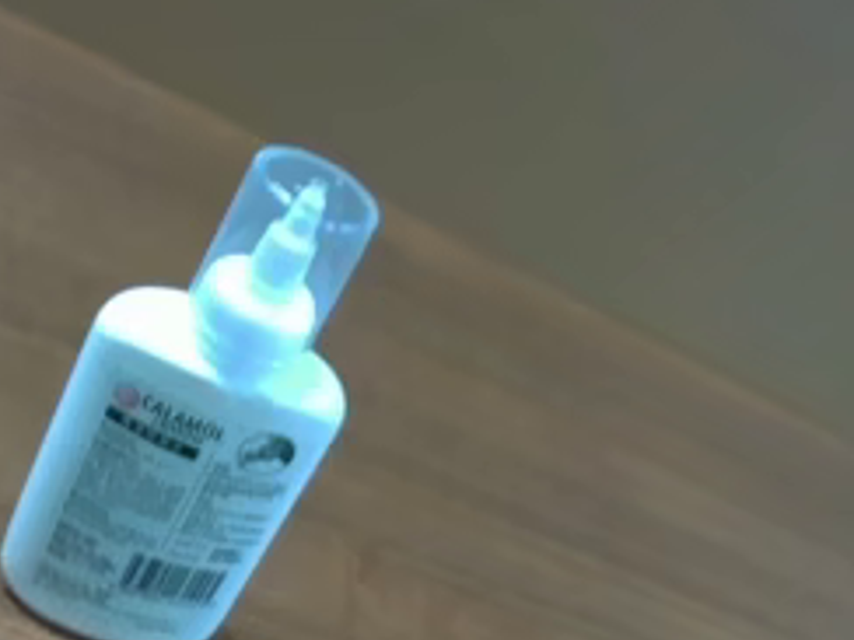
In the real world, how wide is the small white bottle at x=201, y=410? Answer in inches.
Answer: 2.4 inches
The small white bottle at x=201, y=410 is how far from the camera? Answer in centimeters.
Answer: 25.9 centimeters
